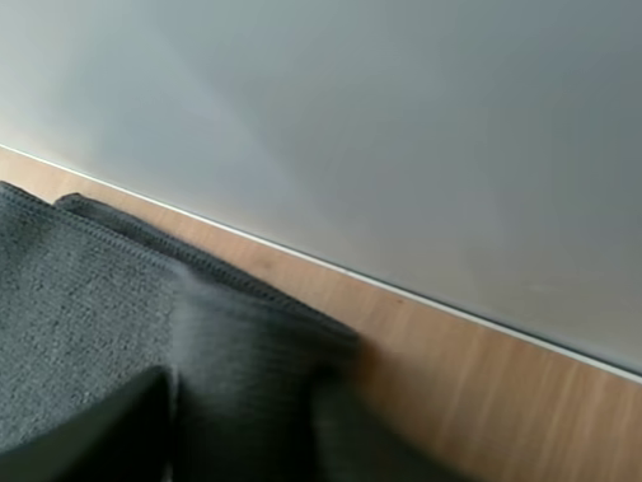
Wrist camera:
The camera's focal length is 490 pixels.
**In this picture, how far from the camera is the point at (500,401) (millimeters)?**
112 millimeters

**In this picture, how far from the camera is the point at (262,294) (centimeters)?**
15 centimeters

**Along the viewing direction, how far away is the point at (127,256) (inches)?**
6 inches

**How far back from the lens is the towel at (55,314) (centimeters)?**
16 centimeters

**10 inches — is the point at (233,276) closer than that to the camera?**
yes

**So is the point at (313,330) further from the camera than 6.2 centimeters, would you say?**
yes

